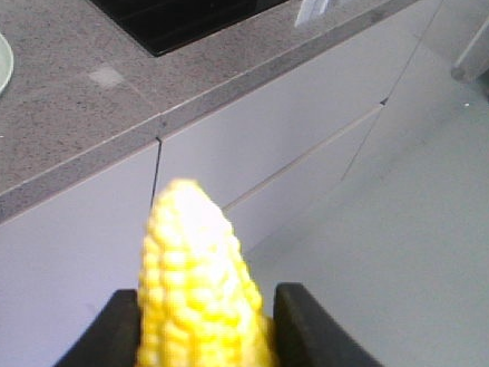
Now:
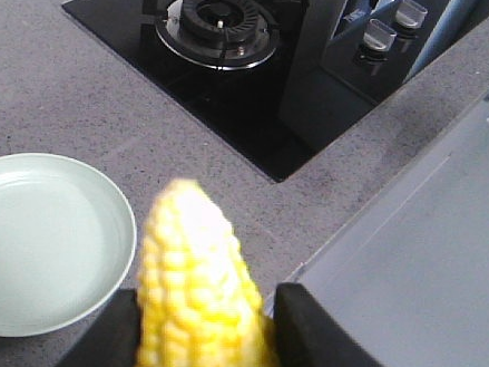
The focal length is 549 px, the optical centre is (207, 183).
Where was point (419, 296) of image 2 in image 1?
[362, 246]
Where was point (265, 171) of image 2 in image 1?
[146, 47]
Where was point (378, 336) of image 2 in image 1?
[317, 278]
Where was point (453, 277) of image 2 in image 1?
[399, 232]
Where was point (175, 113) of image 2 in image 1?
[78, 0]
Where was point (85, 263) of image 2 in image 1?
out of view
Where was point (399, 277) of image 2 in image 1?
[345, 228]
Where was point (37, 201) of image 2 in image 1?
out of view
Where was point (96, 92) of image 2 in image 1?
out of view
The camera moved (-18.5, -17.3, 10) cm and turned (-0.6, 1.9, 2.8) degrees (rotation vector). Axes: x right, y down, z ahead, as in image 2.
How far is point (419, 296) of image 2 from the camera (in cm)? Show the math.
Same point in image 1: (362, 246)
Lens distortion: small
Without the rotation = (362, 246) rotated by (0.6, -1.9, -2.8) degrees = (345, 233)
Shift in x = 345 - 419 = -74 px
Pixels from centre = 345 - 207 = 138 px
Depth = (focal length * move right - pixels from centre * move ahead) / shift = (549 * (-18.5) - 138 * 10) / (-74) = (-10156.5 - 1380) / (-74) = -11536.5 / (-74) = 155.9 cm
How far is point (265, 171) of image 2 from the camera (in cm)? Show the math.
Same point in image 1: (146, 47)
Lens distortion: small
Without the rotation = (146, 47) rotated by (0.6, -1.9, -2.8) degrees = (121, 44)
Shift in x = 121 - 265 = -144 px
Pixels from centre = 121 - 207 = -86 px
Depth = (focal length * move right - pixels from centre * move ahead) / shift = (549 * (-18.5) - (-86) * 10) / (-144) = (-10156.5 - (-860)) / (-144) = -9296.5 / (-144) = 64.6 cm
